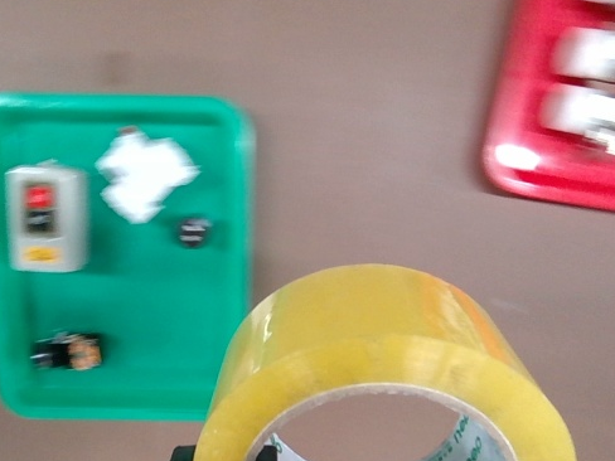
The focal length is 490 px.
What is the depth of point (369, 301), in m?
0.136
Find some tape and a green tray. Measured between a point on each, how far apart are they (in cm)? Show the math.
Tape: at (362, 328), depth ≈ 12.4 cm
Green tray: at (166, 302), depth ≈ 52.6 cm
Gap in the image plane ≈ 12.3 cm
Depth gap = 52.6 - 12.4 = 40.2 cm
Distance = sqrt(gap in the image plane^2 + depth gap^2) = sqrt(12.3^2 + 40.2^2) = 42.0 cm
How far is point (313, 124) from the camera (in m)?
0.481
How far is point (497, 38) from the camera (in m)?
0.464
